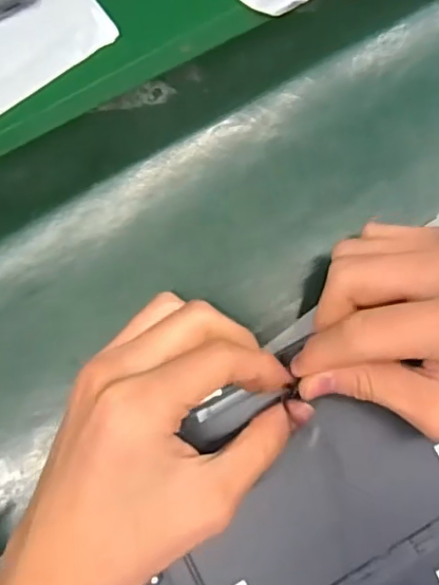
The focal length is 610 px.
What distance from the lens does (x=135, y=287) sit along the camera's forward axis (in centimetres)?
32.4

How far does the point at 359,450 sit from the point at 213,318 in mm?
102

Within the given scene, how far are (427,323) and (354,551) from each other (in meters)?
0.13

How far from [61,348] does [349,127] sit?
0.19 metres

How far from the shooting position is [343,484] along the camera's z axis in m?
0.31

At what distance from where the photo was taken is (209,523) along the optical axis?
25.2cm

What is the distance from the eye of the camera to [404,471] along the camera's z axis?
1.009 feet

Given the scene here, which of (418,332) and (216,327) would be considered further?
(216,327)

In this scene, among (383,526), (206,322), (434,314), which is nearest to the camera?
(434,314)

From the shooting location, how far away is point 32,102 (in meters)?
0.34

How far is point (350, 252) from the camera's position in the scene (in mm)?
270

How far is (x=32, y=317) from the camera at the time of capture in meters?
0.32

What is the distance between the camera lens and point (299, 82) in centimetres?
32.4

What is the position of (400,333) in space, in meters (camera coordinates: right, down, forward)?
(0.070, 0.015, 0.238)

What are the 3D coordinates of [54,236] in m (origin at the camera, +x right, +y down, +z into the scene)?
(-0.086, -0.030, 0.317)

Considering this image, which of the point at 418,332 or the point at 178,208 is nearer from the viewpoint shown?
the point at 418,332

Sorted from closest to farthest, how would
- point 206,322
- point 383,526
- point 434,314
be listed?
point 434,314 → point 206,322 → point 383,526

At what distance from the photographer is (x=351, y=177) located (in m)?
0.32

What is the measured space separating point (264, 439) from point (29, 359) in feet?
0.43

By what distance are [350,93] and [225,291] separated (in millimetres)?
129

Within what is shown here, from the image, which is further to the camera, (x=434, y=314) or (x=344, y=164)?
(x=344, y=164)

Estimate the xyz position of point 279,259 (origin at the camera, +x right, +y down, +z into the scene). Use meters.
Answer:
(0.032, -0.019, 0.322)
